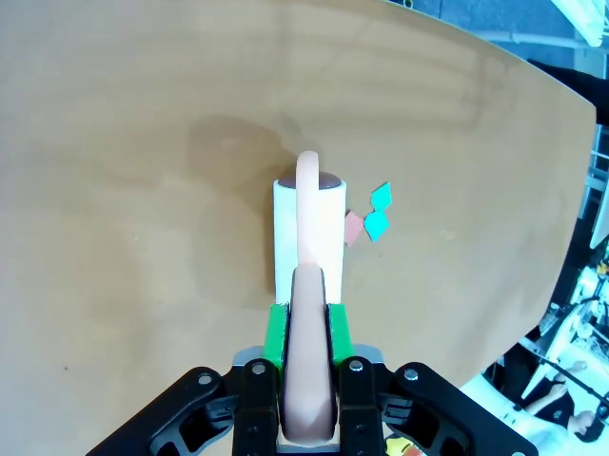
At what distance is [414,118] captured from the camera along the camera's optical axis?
0.902ft

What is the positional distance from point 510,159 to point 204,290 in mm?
390

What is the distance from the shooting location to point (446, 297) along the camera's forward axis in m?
0.41

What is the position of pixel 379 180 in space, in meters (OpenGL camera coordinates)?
(0.062, 0.043, -0.279)

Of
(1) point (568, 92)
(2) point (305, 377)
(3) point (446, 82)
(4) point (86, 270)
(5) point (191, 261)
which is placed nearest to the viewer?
(2) point (305, 377)

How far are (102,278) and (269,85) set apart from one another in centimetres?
16.3

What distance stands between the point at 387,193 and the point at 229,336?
0.581ft

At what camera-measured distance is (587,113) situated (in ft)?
1.71

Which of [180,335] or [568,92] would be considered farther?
[568,92]

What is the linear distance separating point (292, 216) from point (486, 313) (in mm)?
462

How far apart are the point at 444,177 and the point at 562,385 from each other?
97.49 inches

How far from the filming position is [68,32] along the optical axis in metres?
0.13

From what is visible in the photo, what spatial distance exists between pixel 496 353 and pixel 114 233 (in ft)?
2.42

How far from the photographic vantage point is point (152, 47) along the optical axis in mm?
161

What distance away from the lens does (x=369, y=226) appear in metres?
0.29

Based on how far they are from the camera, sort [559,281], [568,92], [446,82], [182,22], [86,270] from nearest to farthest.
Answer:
[182,22] < [86,270] < [446,82] < [568,92] < [559,281]

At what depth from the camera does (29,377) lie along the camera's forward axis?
0.18m

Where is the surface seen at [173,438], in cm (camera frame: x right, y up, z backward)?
(-3.6, -5.7, -8.0)

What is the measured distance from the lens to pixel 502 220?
1.378ft

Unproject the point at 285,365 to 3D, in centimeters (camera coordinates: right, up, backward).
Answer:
(-0.6, -4.5, -11.2)

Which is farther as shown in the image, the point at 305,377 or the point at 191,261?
the point at 191,261

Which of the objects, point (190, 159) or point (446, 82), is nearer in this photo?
point (190, 159)

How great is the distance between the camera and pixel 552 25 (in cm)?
177.4
